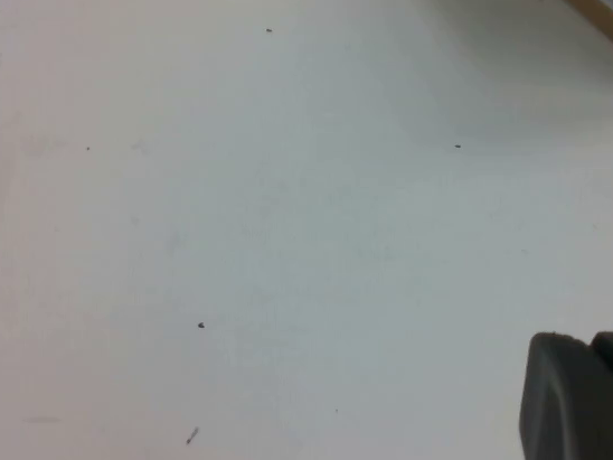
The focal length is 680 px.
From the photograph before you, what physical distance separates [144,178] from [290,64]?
135 mm

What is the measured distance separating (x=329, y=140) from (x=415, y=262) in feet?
0.34

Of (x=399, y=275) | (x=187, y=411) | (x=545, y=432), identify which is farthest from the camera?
(x=399, y=275)

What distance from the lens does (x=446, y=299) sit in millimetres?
281

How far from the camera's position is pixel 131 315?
28.8cm

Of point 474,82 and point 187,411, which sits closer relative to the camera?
point 187,411

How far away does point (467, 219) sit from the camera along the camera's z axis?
0.32 m

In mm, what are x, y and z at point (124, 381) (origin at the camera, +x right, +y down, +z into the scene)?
(-70, 58, 263)

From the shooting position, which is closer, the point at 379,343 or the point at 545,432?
the point at 545,432

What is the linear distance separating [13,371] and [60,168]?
0.439 ft

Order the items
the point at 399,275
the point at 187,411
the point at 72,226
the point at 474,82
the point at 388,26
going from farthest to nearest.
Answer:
the point at 388,26 → the point at 474,82 → the point at 72,226 → the point at 399,275 → the point at 187,411

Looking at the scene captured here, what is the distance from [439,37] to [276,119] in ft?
0.44

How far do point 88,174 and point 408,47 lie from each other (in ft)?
0.71

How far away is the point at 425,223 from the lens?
0.32 meters

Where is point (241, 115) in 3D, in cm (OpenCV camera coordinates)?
(-3.8, -6.6, 39.7)

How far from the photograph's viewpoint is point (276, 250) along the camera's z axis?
0.31 metres

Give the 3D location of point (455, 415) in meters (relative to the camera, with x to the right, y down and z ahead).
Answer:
(0.053, 0.066, 0.240)

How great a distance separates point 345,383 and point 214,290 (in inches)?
2.96

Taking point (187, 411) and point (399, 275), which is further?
point (399, 275)

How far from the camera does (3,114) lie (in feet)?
1.36

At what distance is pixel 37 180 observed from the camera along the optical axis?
363 mm

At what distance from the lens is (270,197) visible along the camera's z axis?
340 mm

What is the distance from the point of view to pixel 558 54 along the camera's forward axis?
0.42m
